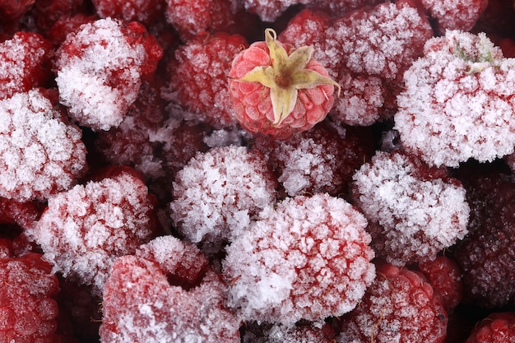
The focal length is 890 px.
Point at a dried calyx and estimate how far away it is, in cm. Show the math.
Location: (285, 76)
Edge pixels: (271, 29), (293, 109)
Apparent size = √((293 - 271)² + (109 - 29)²) = 83 px
Real size ≈ 1.4 cm
Depth = focal length · real size / apparent size = 890 · 1.4 / 83 = 15.0 cm
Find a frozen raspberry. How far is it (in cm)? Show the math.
Location: (299, 262)
Edge pixels: (230, 292), (367, 234)
Apparent size = √((367 - 230)² + (292 - 234)²) = 149 px
Real size ≈ 2.4 cm
Depth = focal length · real size / apparent size = 890 · 2.4 / 149 = 14.3 cm
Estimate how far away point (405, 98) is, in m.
0.155
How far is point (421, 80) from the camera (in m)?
0.153
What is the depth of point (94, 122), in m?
0.157
